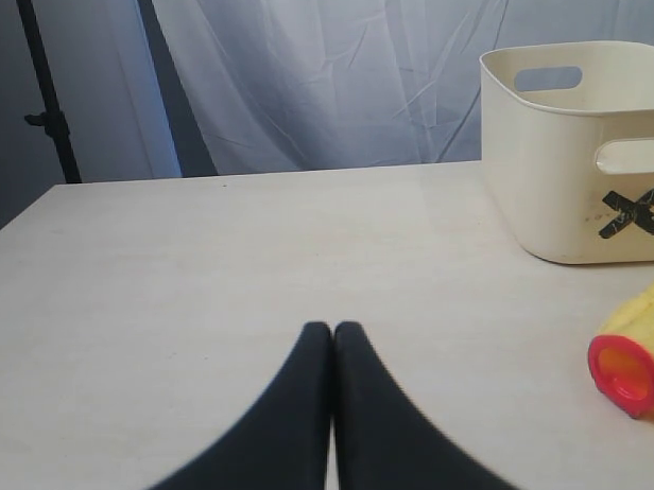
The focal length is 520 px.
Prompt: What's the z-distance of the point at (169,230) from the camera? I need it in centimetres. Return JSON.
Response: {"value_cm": 58.3}

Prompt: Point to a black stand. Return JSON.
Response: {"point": [51, 119]}

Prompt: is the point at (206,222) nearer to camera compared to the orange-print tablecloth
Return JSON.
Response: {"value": null}

